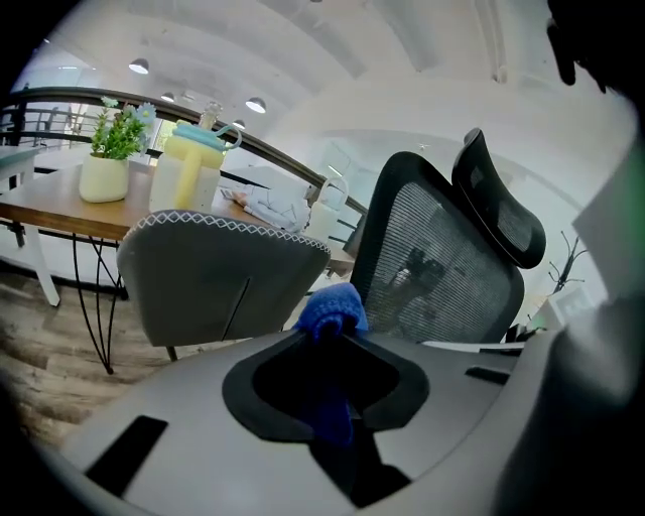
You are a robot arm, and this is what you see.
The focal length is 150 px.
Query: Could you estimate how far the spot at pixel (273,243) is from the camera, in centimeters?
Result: 18.2
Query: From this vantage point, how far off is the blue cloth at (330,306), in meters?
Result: 0.093
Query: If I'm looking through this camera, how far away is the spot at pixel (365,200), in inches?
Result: 150.3
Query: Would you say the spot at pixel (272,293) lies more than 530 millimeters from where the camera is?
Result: No.
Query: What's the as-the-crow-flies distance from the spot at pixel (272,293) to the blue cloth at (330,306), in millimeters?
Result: 182
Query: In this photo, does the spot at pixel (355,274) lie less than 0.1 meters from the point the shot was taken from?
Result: No.
